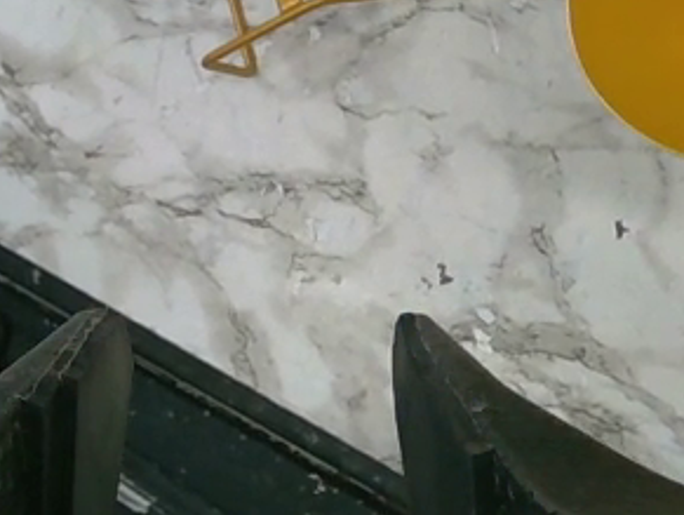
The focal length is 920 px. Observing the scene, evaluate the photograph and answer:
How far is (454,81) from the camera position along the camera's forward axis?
0.410m

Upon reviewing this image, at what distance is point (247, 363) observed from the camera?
18.36 inches

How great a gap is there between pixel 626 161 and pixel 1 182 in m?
0.367

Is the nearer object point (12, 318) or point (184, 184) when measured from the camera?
point (184, 184)

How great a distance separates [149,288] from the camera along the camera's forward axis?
1.629ft

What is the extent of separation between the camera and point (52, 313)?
533 millimetres

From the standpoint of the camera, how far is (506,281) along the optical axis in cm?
40.1

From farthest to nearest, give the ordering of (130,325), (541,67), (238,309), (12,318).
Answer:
(12,318) > (130,325) > (238,309) > (541,67)

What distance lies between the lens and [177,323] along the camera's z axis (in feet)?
1.601

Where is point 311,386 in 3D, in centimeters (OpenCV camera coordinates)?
(-1.5, 6.2, 44.9)

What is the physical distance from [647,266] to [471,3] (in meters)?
0.136

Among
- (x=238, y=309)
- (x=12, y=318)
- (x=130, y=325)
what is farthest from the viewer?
(x=12, y=318)

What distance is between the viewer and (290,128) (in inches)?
17.78

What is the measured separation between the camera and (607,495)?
0.077 meters

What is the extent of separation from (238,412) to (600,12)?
304 mm

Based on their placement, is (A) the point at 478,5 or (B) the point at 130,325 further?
(B) the point at 130,325

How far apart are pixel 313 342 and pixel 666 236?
0.554 feet

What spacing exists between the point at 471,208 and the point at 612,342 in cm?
8.1

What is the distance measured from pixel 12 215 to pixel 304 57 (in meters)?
0.219

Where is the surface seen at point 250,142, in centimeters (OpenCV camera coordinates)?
(-4.7, -5.9, 46.3)

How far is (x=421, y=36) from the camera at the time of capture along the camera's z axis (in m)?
0.417

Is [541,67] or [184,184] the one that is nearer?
[541,67]

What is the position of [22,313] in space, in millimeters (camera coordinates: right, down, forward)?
(-192, 34, 544)
